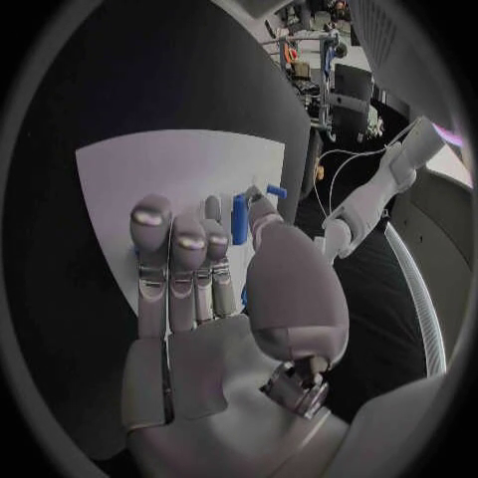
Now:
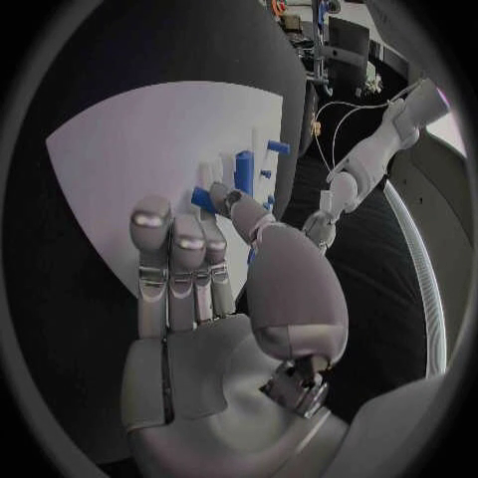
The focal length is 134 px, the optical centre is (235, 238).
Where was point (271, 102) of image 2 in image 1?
[272, 150]
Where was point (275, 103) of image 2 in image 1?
[276, 151]
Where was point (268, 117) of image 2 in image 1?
[268, 163]
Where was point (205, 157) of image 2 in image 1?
[206, 196]
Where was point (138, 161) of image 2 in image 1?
[150, 191]
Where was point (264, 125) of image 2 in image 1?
[264, 171]
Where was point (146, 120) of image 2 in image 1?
[160, 158]
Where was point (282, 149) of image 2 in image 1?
[280, 194]
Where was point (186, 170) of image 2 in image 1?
[189, 205]
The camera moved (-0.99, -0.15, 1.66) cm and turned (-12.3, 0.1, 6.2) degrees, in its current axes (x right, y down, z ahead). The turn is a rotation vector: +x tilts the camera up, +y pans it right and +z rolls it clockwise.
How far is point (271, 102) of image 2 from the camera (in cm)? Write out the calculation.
Same point in image 1: (272, 150)
Lens distortion: too large to triangulate
Depth by eye ≈ 20.4 cm
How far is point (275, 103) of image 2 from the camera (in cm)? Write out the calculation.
Same point in image 1: (276, 151)
Lens distortion: too large to triangulate
Depth by eye ≈ 21.9 cm
